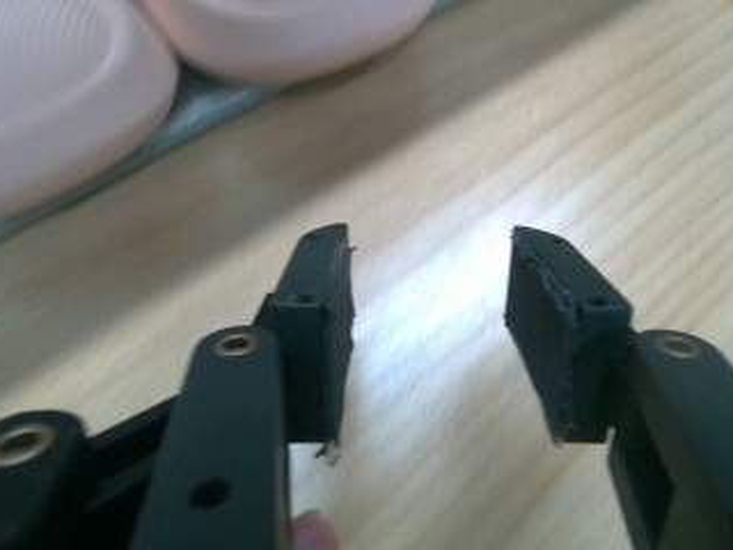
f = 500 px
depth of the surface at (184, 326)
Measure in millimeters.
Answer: Roughly 135 mm.
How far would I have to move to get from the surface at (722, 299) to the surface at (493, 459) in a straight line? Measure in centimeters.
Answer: Estimated: 8.3 cm.
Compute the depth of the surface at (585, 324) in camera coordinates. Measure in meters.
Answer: 0.075 m or so.
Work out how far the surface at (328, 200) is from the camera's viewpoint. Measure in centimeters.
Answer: That's 15.3 cm.
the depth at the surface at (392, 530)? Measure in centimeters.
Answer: 11.1 cm or so.
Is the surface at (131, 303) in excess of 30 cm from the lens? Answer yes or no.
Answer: No
